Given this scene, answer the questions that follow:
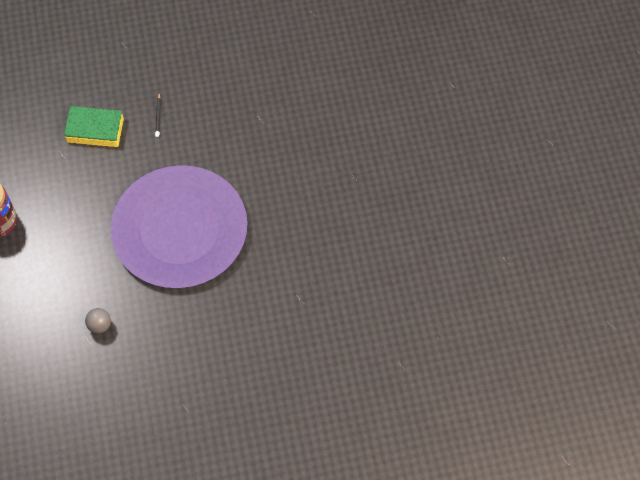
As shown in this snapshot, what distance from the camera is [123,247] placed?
84.69 inches

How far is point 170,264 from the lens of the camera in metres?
2.147

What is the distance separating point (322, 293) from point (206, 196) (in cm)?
27.6

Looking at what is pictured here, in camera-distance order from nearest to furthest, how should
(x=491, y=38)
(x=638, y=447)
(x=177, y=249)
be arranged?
(x=638, y=447) < (x=177, y=249) < (x=491, y=38)

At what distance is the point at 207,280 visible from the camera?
83.56 inches

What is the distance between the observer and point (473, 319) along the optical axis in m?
2.112

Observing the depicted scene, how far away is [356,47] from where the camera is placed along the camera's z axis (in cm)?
234.9

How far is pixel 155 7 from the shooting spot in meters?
2.385

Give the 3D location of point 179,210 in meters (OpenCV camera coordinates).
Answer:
(-0.248, -0.052, 2.193)

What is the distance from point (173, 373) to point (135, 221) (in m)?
0.290

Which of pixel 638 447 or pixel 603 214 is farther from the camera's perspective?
pixel 603 214

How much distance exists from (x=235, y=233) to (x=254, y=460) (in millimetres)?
403

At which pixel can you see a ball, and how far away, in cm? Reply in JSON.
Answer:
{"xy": [98, 320], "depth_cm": 206.3}

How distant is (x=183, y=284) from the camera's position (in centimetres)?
212.0

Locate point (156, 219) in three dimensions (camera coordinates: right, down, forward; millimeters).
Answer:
(-288, -36, 2185)

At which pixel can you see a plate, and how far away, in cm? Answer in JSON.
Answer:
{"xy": [178, 226], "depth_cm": 218.0}

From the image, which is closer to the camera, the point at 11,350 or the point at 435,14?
the point at 11,350

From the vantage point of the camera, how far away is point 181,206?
219.7 centimetres

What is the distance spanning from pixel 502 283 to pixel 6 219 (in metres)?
0.861
